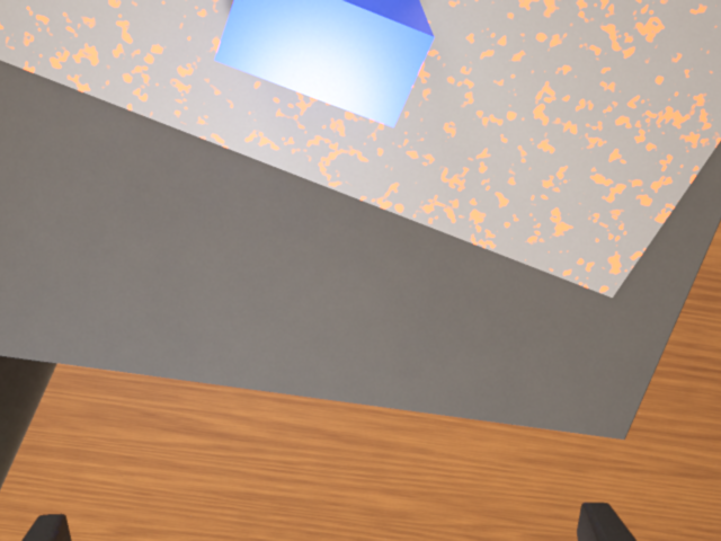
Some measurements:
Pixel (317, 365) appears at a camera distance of 0.591 metres.
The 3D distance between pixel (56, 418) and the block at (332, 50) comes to 1.164 metres.
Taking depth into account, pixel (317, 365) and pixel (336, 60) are 0.244 metres apart.
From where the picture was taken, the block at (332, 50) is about 0.407 metres away.
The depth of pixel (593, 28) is 0.482 metres.
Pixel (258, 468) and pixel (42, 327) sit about 0.955 metres from each other.
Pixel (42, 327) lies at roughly 0.569 metres from the camera.
